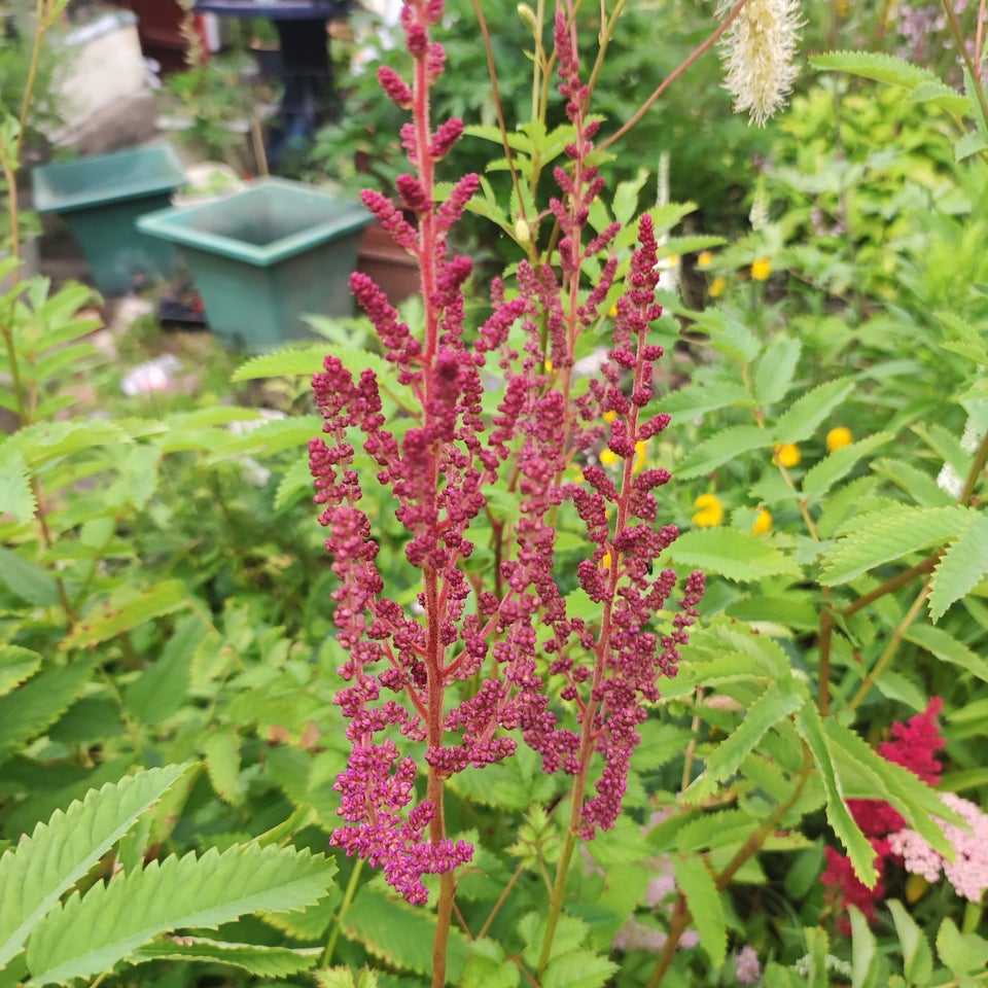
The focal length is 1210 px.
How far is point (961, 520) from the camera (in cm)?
52.7
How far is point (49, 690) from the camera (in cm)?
65.9
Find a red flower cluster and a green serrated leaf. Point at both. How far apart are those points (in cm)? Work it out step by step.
Red flower cluster: pixel (881, 814), depth ≈ 72.3 cm
Green serrated leaf: pixel (230, 955), depth ≈ 48.6 cm
Difference in the image plane ≈ 33.7 cm
Depth difference = 72.3 − 48.6 = 23.7 cm
Total distance = √(difference in the image plane² + depth difference²) = √(33.7² + 23.7²) = 41.2 cm
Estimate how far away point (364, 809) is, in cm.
48.5
